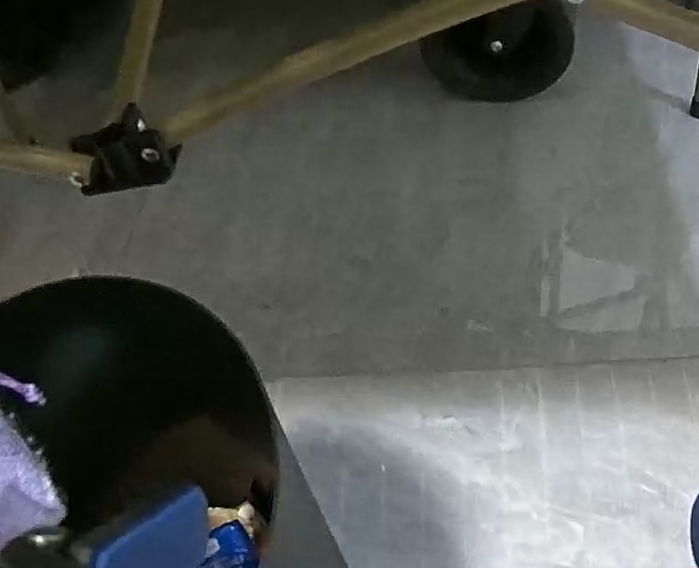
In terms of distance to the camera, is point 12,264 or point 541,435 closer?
point 541,435

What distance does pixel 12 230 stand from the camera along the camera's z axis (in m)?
0.82

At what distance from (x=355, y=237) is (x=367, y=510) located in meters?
0.28

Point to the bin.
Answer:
[310,552]

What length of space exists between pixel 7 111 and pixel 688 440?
0.84 meters

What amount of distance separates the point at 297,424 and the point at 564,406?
0.21 meters

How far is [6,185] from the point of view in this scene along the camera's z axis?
0.88 metres

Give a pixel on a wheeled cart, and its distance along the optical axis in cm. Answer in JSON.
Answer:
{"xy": [501, 55], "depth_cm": 75.7}

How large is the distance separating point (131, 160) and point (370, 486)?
1.054 feet

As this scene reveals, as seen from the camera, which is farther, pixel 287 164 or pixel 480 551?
pixel 287 164

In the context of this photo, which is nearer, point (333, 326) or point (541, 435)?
point (541, 435)

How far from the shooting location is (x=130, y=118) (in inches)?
13.28

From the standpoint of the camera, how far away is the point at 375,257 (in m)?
0.69

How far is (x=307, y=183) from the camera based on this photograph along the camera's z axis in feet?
2.53

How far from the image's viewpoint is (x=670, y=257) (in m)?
0.63

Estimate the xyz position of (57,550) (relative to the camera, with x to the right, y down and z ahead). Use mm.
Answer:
(-40, 35, 90)

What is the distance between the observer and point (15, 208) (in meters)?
0.84

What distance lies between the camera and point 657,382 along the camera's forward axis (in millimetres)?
556

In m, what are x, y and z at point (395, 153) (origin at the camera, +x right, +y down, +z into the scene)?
(0.047, -0.138, 0.778)
